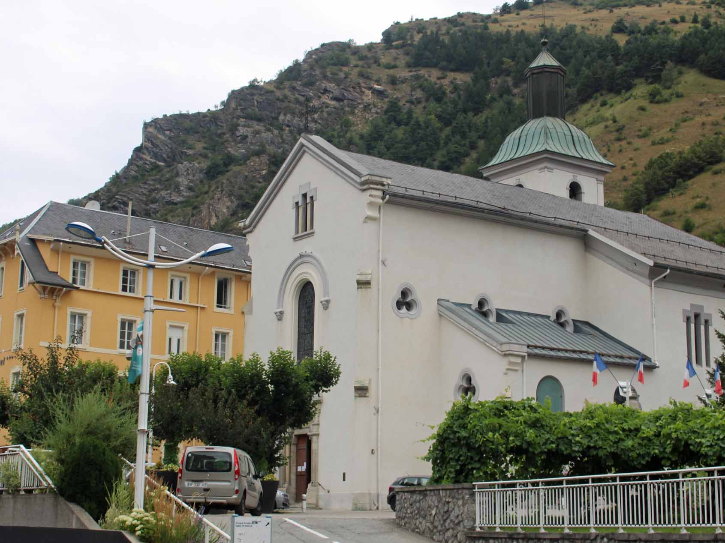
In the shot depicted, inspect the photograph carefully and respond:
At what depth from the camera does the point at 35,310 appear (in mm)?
47585

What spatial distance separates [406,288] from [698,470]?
751 inches

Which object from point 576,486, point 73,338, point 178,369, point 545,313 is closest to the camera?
point 576,486

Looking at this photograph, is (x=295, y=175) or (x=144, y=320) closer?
(x=144, y=320)

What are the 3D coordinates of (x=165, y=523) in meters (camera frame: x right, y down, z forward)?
(-3.22, 4.11, 16.68)

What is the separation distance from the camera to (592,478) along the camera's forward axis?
18224 millimetres

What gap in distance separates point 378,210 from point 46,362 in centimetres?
1184

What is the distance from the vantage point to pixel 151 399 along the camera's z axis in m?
29.9

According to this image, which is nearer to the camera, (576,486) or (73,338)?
(576,486)

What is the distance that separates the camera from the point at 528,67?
58.3 m

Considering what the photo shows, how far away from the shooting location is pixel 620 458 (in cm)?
2082

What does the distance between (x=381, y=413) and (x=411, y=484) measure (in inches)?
199

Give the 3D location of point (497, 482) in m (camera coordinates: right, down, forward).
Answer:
(2.71, 4.23, 20.37)

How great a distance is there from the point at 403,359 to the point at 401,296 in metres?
2.13

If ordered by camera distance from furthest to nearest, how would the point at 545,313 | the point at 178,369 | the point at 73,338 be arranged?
the point at 73,338 → the point at 545,313 → the point at 178,369

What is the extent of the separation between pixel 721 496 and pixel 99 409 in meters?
12.0

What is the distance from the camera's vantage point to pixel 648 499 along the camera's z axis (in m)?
16.5

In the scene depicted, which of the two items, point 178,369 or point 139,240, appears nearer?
point 178,369

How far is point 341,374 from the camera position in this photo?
110ft

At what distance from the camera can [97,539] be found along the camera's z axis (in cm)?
1690

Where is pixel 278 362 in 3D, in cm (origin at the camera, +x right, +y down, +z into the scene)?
(-254, 276, 3067)

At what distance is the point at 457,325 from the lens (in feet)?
111

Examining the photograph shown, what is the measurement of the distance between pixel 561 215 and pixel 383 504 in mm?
15613
